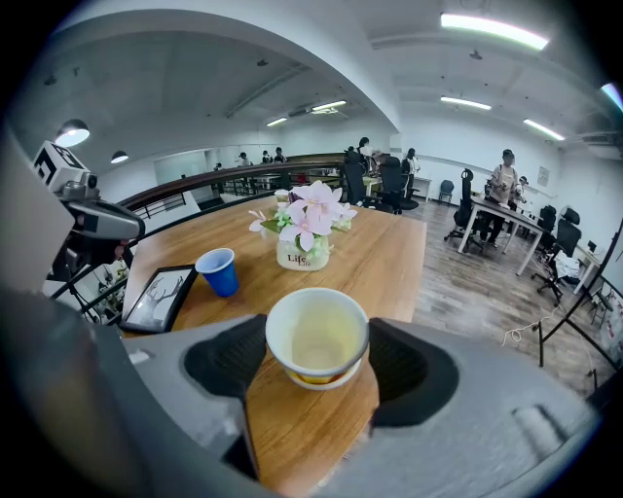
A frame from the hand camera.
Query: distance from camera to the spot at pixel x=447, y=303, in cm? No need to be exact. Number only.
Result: 103
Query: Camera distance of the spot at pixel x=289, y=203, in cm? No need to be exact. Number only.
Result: 26
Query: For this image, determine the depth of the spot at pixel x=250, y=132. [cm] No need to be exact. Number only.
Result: 474
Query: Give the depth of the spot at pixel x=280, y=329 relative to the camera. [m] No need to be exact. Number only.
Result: 0.10
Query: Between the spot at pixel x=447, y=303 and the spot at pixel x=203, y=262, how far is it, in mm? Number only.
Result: 1692
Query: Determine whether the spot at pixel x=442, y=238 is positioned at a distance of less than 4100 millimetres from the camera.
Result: Yes
